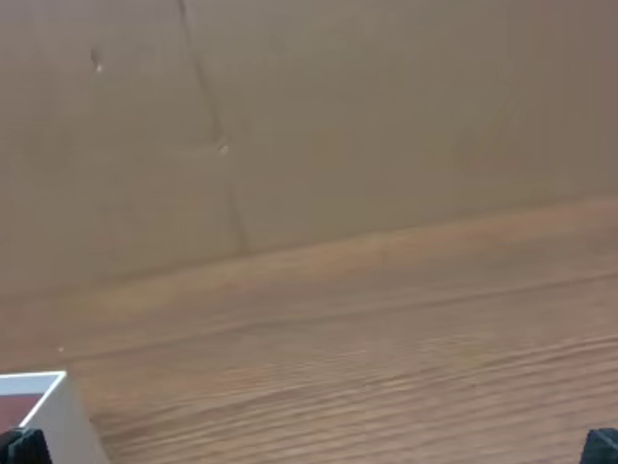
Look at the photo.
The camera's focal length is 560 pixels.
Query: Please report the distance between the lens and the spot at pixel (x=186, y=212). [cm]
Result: 61.9 centimeters
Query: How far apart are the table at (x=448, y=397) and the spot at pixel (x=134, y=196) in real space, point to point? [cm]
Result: 40.5 centimeters
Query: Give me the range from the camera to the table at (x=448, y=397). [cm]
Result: 36.4 centimeters
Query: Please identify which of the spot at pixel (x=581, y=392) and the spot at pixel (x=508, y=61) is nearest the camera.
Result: the spot at pixel (x=581, y=392)
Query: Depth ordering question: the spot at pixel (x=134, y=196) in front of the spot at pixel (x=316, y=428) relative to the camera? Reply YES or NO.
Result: NO
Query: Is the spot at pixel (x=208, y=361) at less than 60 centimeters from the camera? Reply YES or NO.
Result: YES
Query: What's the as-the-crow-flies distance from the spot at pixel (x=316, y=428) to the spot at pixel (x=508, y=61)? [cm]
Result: 40.0 centimeters
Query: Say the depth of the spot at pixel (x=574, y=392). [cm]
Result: 34.5 centimeters
